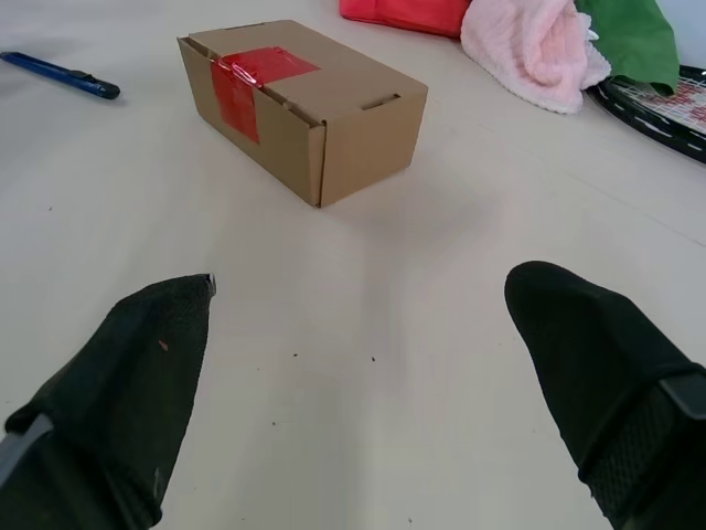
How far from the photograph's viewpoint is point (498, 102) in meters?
0.444

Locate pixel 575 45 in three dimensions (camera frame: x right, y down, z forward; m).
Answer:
(0.242, -0.220, 0.450)

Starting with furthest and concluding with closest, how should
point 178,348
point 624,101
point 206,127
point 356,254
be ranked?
point 624,101, point 206,127, point 356,254, point 178,348

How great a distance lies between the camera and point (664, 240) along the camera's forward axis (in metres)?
0.293

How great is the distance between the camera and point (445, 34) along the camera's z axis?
0.567 metres

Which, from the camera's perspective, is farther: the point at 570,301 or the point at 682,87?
the point at 682,87

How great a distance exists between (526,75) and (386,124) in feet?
0.907

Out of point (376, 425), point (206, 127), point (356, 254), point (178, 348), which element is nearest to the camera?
point (178, 348)

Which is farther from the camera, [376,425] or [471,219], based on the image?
[471,219]

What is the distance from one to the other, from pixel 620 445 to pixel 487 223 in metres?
0.230

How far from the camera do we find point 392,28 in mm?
589

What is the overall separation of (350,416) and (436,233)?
136 millimetres

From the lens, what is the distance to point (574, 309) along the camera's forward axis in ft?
0.251

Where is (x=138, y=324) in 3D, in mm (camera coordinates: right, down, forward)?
(-32, 10, 70)

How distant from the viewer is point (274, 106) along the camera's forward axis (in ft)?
0.814

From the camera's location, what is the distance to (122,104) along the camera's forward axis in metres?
0.348

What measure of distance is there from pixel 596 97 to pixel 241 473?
0.504m

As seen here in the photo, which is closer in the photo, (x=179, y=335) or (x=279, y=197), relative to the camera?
(x=179, y=335)

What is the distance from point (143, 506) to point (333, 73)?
26.3cm

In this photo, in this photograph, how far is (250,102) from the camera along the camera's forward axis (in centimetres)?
26.5

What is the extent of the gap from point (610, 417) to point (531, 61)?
0.473m

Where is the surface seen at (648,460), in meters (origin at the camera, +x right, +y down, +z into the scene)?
(0.043, 0.028, 0.061)

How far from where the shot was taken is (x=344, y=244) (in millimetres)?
250
